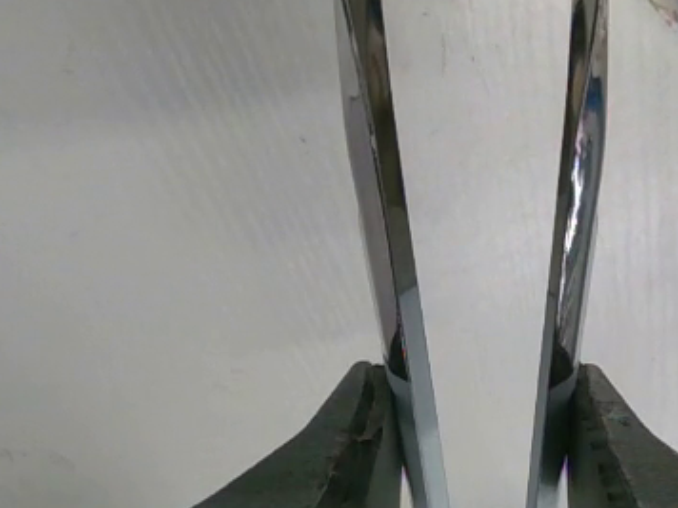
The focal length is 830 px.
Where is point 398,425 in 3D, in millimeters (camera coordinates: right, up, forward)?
(9, -24, 118)

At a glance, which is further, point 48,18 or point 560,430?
point 48,18

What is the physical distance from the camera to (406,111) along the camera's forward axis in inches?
9.52

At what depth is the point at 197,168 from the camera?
0.257 meters

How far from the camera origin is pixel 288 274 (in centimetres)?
28.6

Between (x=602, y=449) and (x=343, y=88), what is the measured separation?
14.8cm

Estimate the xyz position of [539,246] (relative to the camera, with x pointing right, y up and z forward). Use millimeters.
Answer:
(69, 3, 275)

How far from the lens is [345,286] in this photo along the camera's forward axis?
0.288 metres

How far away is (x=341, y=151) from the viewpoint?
252 millimetres

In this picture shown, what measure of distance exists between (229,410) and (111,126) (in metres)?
0.130

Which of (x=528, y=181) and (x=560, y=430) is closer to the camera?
(x=560, y=430)

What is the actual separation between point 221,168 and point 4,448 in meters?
0.166

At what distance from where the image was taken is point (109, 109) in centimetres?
24.5

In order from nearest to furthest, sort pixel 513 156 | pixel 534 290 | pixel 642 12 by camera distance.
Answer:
pixel 642 12 → pixel 513 156 → pixel 534 290

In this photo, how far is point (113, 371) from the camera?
0.319 meters

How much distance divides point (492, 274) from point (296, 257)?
0.067m

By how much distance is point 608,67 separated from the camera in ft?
0.706

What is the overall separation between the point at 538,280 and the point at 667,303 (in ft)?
0.174

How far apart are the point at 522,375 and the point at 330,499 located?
0.249m

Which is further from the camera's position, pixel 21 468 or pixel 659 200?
pixel 21 468

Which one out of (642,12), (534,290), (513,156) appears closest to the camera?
(642,12)

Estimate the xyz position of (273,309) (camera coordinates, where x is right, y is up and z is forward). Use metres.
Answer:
(-0.021, -0.019, 0.296)

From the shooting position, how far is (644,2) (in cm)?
21.6
